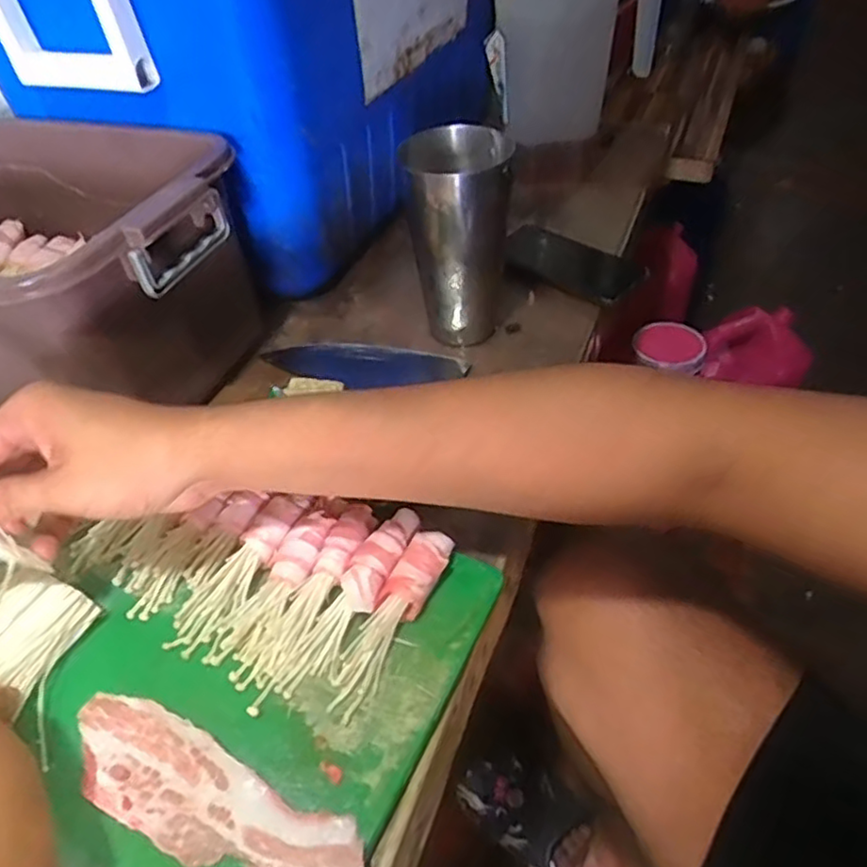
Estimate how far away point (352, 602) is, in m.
0.39
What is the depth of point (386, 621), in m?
0.38
